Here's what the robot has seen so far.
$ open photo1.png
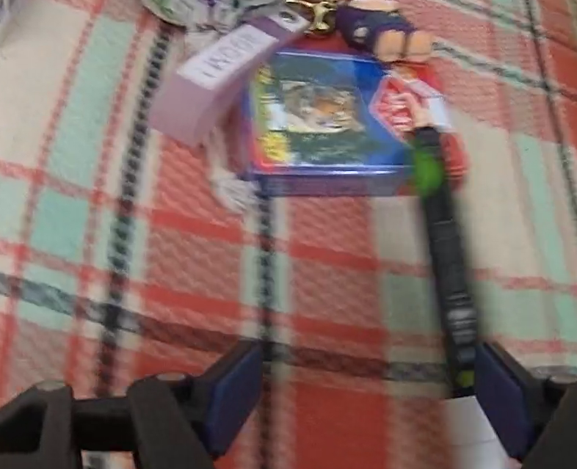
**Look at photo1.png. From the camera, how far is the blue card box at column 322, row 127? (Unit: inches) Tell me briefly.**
About 7.6 in.

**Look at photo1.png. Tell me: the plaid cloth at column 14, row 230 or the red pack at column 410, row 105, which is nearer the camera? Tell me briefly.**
That would be the plaid cloth.

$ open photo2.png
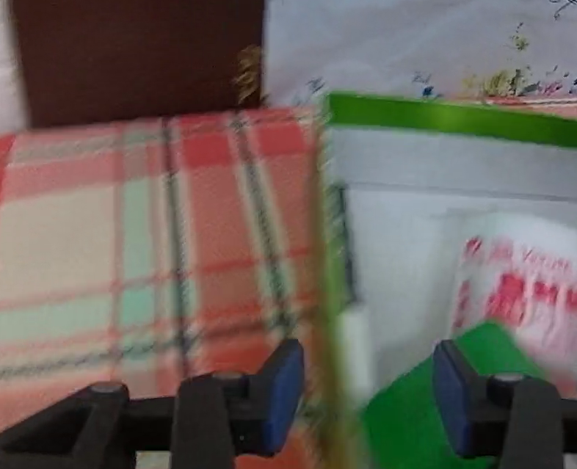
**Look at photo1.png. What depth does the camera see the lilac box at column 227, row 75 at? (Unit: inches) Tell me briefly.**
6.9 in, roughly.

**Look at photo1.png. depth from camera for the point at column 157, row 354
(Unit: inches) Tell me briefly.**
I'd estimate 6.3 in.

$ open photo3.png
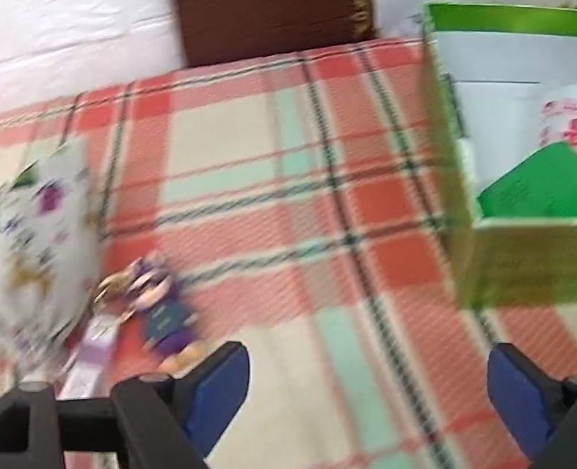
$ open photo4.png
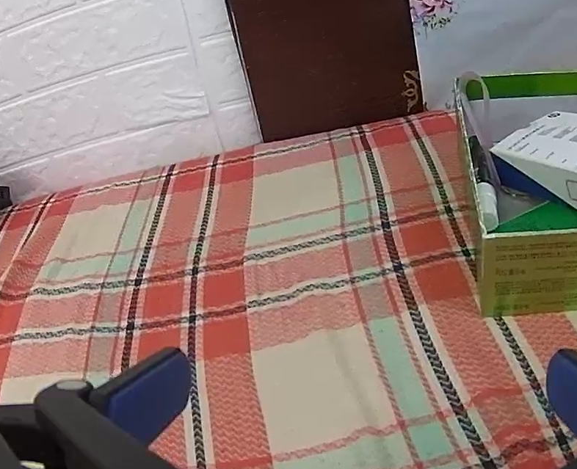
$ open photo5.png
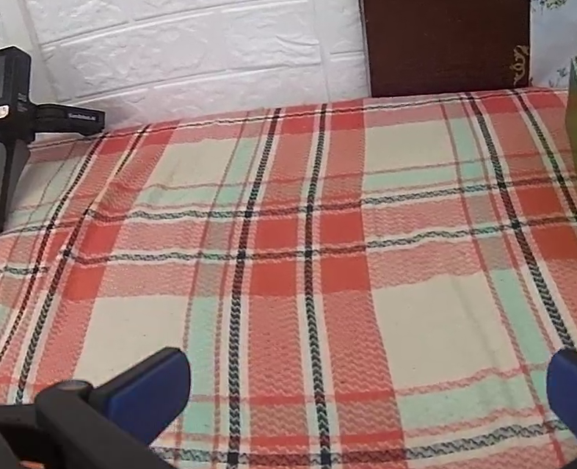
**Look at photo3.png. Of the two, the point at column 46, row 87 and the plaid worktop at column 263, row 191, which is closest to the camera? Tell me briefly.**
It's the plaid worktop at column 263, row 191.

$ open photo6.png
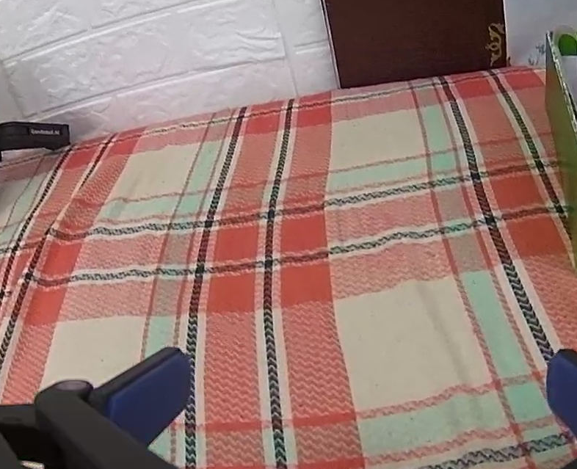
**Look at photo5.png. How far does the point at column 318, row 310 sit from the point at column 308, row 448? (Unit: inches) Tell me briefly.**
3.8 in or so.

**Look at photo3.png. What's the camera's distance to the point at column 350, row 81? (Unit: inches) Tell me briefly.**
I'd say 16.2 in.

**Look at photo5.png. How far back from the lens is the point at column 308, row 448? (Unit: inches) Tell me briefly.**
Estimated at 10.6 in.

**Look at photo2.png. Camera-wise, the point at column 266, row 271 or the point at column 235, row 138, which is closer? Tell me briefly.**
Should be the point at column 266, row 271.

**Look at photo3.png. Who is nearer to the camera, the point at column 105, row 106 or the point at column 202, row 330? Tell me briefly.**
The point at column 202, row 330 is the nearer one.

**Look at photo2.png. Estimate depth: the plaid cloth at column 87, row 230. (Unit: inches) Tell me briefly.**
The depth is 11.5 in.

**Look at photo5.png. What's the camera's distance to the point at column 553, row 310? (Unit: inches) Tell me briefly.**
I'd estimate 11.8 in.

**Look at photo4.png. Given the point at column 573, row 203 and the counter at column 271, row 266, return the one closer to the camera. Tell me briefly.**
The point at column 573, row 203 is closest.

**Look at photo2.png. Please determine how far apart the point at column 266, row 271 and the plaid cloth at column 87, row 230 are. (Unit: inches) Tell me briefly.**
Estimated: 4.1 in.

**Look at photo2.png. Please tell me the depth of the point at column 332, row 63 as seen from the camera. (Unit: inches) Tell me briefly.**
14.7 in.

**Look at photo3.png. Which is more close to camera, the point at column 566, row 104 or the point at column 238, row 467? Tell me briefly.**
The point at column 238, row 467.

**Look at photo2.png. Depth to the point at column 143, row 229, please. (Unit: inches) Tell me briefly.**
The depth is 11.6 in.

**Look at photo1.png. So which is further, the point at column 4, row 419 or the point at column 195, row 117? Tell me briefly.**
The point at column 195, row 117, it's more distant.

